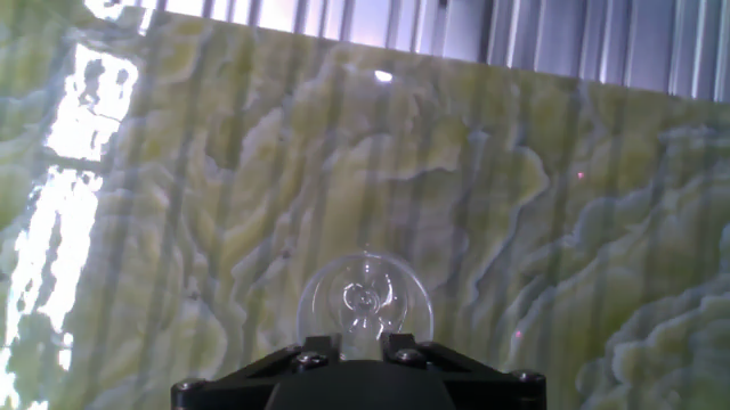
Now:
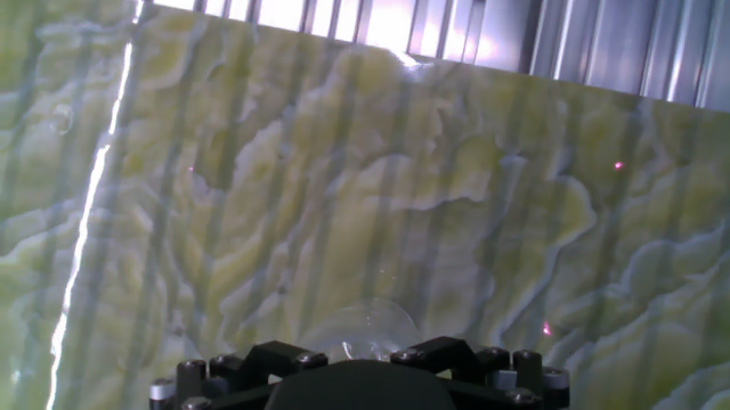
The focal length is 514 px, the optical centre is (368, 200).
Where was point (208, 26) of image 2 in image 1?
[214, 30]
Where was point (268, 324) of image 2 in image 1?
[275, 285]
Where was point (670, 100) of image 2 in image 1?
[602, 81]
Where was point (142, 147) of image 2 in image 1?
[158, 134]
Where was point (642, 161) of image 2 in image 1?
[583, 132]
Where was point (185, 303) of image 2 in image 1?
[200, 270]
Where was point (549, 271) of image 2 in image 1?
[513, 227]
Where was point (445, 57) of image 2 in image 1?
[417, 51]
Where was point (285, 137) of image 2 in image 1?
[285, 122]
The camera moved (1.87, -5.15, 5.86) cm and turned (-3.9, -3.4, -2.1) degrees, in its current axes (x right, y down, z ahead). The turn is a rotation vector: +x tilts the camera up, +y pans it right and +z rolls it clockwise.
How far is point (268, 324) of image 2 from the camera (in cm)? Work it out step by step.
Same point in image 1: (275, 285)
Lens distortion: small
With the camera's turn undone = (275, 285) rotated by (3.9, 3.4, 2.1) degrees = (305, 246)
Disparity in y = 246 - 324 = -78 px
Pixels from centre = 246 - 200 = 46 px
Depth = (focal length · move down - pixels from centre · move ahead) / disparity = (514 · (-5.15) - 46 · 5.86) / (-78) = (-2647.1 - 269.56) / (-78) = -2916.66 / (-78) = 37.4 cm
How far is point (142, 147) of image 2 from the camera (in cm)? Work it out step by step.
Same point in image 1: (158, 134)
Lens distortion: small
With the camera's turn undone = (158, 134) rotated by (3.9, 3.4, 2.1) degrees = (194, 93)
Disparity in y = 93 - 147 = -54 px
Pixels from centre = 93 - 200 = -107 px
Depth = (focal length · move down - pixels from centre · move ahead) / disparity = (514 · (-5.15) - (-107) · 5.86) / (-54) = (-2647.1 - (-627.02)) / (-54) = -2020.08 / (-54) = 37.4 cm
